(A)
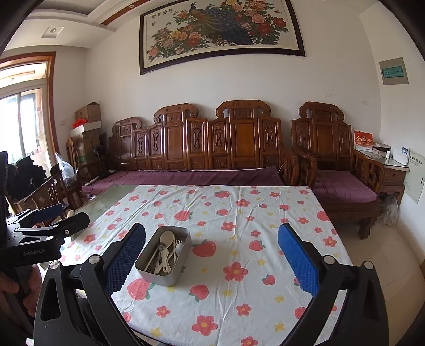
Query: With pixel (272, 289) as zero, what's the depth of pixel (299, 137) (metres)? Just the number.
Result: 1.01
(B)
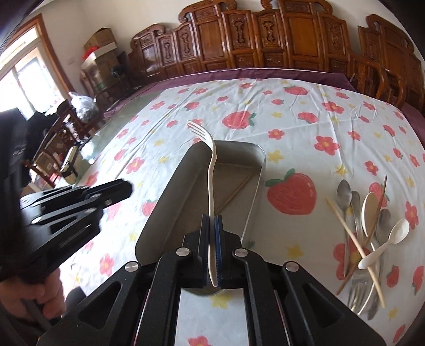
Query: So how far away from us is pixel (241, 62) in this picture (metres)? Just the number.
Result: 0.99
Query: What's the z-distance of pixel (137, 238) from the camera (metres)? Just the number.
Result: 0.24
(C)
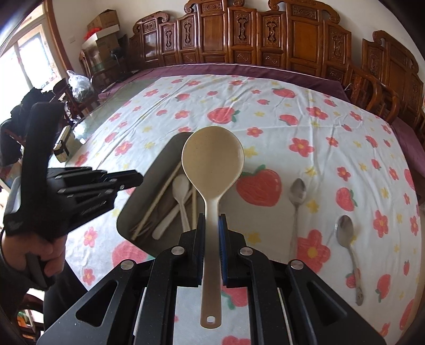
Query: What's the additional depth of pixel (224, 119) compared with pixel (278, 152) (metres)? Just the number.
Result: 0.08
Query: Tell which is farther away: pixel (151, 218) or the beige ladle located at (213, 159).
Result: pixel (151, 218)
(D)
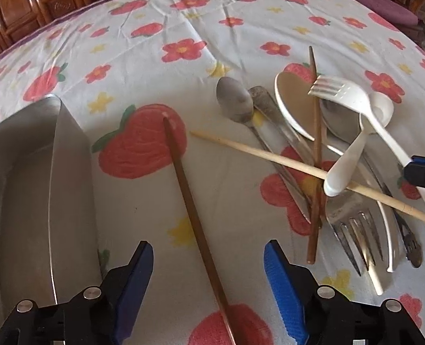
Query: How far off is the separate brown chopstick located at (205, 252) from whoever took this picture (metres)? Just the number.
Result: 0.14
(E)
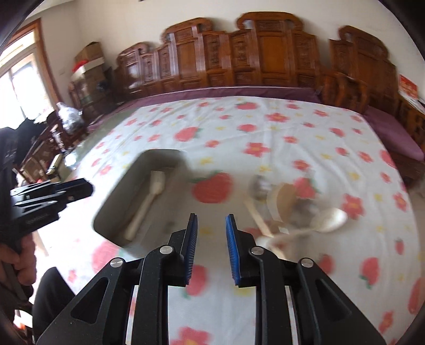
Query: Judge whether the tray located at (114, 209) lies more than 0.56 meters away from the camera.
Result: No
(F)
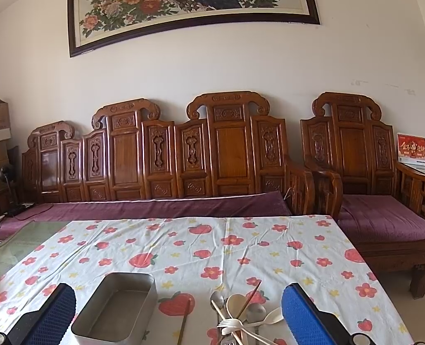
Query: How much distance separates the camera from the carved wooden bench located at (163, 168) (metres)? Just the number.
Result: 1.63
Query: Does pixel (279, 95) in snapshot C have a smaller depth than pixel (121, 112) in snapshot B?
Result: Yes
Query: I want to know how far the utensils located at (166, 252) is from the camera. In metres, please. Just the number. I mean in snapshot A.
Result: 0.47
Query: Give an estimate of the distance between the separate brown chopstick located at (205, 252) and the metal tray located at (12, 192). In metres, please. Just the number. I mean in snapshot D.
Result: 0.20
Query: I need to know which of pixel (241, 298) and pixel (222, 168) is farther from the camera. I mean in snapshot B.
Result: pixel (222, 168)
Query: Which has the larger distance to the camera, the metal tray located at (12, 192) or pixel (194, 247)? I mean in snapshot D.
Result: metal tray located at (12, 192)
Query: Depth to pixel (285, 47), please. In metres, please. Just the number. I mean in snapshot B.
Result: 0.76
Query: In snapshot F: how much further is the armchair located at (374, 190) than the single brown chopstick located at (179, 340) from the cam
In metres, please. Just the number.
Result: 1.05
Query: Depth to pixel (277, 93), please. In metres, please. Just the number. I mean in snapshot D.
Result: 0.17
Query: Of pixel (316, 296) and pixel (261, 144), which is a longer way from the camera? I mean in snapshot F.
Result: pixel (261, 144)
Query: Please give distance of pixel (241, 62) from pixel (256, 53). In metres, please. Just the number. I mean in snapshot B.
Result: 0.14
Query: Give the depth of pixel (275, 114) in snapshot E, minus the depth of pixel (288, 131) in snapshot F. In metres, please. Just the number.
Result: -1.13
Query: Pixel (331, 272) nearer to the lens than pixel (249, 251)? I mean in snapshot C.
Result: No
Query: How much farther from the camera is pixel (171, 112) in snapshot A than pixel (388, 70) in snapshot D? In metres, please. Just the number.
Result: 1.35
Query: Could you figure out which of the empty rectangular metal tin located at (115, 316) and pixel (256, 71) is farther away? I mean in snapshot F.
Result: pixel (256, 71)
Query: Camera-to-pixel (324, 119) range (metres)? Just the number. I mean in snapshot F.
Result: 1.50
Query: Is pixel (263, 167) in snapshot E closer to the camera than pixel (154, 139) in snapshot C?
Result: Yes
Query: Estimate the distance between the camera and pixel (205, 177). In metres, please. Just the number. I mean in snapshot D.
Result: 0.17
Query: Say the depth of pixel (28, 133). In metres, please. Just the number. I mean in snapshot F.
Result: 1.80
